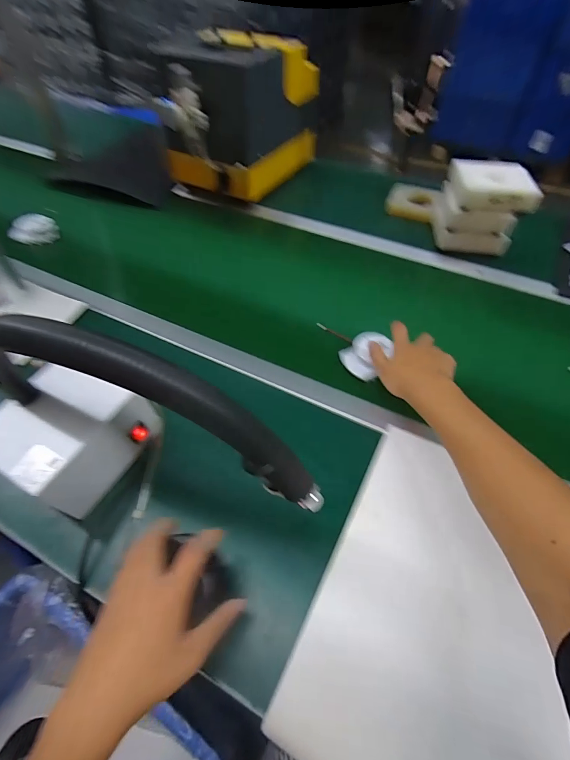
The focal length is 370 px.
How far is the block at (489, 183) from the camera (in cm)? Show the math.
Edge pixels: (448, 186), (541, 191)
True size: about 18.9 cm
Apparent size = sqrt((541 - 448)^2 + (191 - 186)^2) = 93 px
Depth = focal length * true size / apparent size = 370 * 18.9 / 93 = 75.2 cm
